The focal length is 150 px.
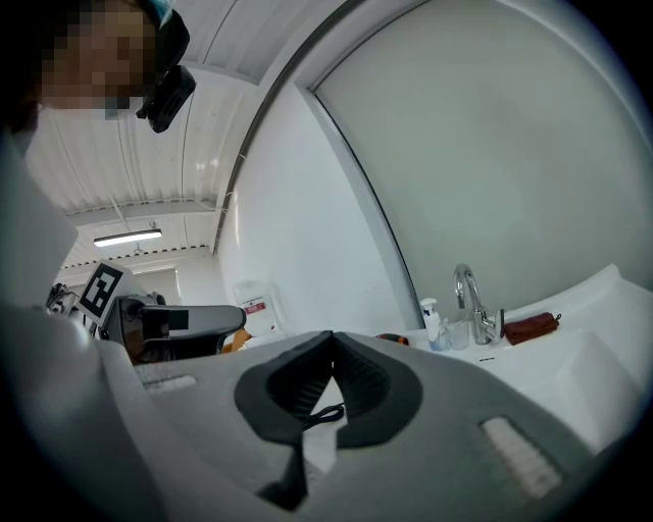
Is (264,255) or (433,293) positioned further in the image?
(264,255)

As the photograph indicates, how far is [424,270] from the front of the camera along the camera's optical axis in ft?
2.020

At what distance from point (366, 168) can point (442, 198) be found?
16.47 inches

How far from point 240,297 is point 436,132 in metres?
1.615

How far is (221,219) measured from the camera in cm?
257.7

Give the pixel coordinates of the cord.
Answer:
[324, 414]

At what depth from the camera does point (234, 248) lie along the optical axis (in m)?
2.136

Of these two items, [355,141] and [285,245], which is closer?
[355,141]

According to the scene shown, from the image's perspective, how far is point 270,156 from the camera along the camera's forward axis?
1.100m

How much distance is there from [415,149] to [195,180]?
262.0 cm

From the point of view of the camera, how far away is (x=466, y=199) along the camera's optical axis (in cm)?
45.9

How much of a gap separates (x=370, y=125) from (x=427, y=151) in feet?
1.204

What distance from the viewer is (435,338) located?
0.376m

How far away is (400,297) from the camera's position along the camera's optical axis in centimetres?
59.3

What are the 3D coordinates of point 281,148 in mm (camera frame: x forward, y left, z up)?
(989, 356, 819)

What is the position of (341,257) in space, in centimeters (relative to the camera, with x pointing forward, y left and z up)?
(72.4, -6.0, -0.1)

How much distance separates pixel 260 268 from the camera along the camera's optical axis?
4.684ft

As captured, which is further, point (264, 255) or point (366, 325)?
point (264, 255)
